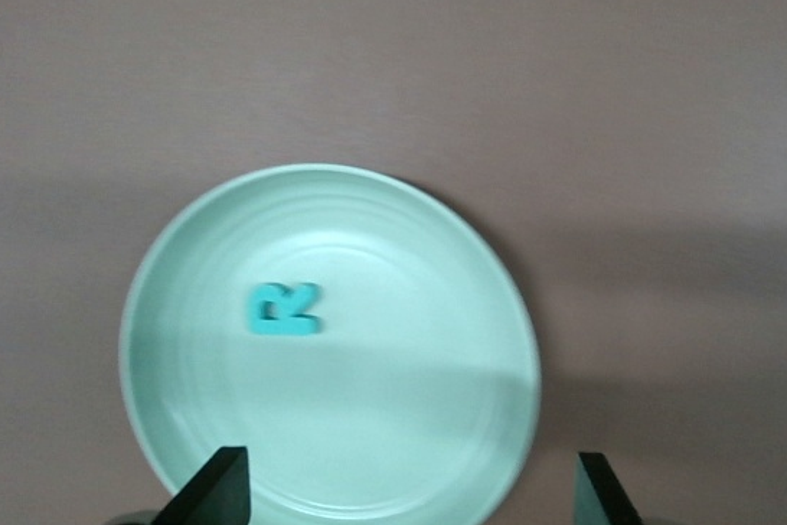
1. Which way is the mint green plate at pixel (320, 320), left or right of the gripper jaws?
Left.
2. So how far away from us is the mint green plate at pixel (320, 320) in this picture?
27.9 cm.
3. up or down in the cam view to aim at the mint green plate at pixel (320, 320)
Up.
